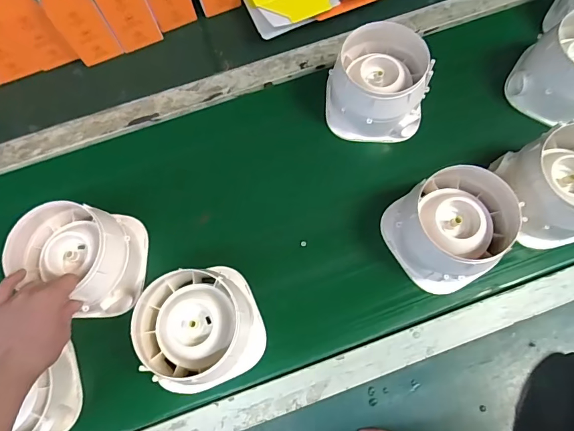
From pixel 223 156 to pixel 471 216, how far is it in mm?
356

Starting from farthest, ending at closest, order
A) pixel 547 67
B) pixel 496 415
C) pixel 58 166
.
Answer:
pixel 58 166, pixel 547 67, pixel 496 415

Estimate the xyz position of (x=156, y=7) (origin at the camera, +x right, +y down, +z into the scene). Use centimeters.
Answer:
(-19.4, -31.0, 60.2)

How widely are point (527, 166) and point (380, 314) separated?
25.1 cm

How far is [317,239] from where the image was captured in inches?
21.32

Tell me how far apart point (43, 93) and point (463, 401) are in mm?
729

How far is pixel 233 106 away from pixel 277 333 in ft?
1.121

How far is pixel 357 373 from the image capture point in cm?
47.8

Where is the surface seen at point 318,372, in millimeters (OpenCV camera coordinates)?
(37, 187, 483)

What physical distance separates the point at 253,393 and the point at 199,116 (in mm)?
397

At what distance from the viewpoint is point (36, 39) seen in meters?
0.587

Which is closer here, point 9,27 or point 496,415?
point 496,415

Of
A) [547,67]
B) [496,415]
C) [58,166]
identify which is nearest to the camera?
[496,415]

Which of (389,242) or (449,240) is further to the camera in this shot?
(389,242)

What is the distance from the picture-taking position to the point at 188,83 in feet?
2.048

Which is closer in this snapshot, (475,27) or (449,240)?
(449,240)

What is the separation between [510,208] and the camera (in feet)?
1.508

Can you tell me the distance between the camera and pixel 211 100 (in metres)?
0.615

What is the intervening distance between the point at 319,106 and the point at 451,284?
31.2cm

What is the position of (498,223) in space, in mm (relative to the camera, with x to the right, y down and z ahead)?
(260, 10, 498)

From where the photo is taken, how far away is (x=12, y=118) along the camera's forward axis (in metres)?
0.630

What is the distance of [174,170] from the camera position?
614mm

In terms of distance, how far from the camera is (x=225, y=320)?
461 millimetres
